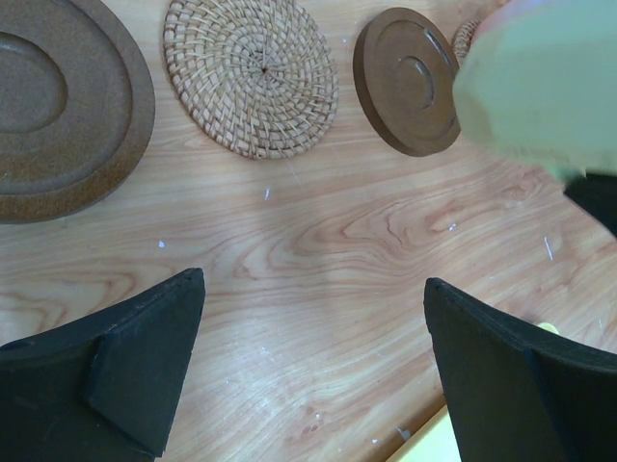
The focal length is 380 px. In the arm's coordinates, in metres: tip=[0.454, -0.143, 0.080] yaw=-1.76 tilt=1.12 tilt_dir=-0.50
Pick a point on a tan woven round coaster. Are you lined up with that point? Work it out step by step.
Tan woven round coaster: pixel (252, 67)
Spot straight below the gripper: (249, 283)
Error right in the picture ≈ -0.009 m
Error up in the picture ≈ 0.120 m
Picture right, in the arm's axes = (cos(yaw), sin(yaw)) = (cos(-1.76), sin(-1.76)) = (-0.188, -0.982)
Picture up, in the arm's axes = (-sin(yaw), cos(yaw)) = (0.982, -0.188)
Move = error right · picture right + error up · picture up = -0.009 · (-0.188, -0.982) + 0.120 · (0.982, -0.188) = (0.120, -0.014) m
Goal = tip + move = (0.454, -0.143) + (0.120, -0.014) = (0.574, -0.157) m
Length of the move = √(0.120² + (-0.014)²) = 0.121 m
Lined up (within 0.02 m)? 0.121 ≥ 0.02, so no
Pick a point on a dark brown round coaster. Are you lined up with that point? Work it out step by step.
Dark brown round coaster: pixel (406, 66)
Spot straight below the gripper: (249, 283)
Error right in the picture ≈ 0.111 m
Error up in the picture ≈ 0.164 m
Picture right, in the arm's axes = (cos(yaw), sin(yaw)) = (cos(-1.76), sin(-1.76)) = (-0.188, -0.982)
Picture up, in the arm's axes = (-sin(yaw), cos(yaw)) = (0.982, -0.188)
Move = error right · picture right + error up · picture up = 0.111 · (-0.188, -0.982) + 0.164 · (0.982, -0.188) = (0.140, -0.140) m
Goal = tip + move = (0.454, -0.143) + (0.140, -0.140) = (0.594, -0.283) m
Length of the move = √(0.140² + (-0.140)²) = 0.198 m
Lined up (within 0.02 m)? 0.198 ≥ 0.02, so no
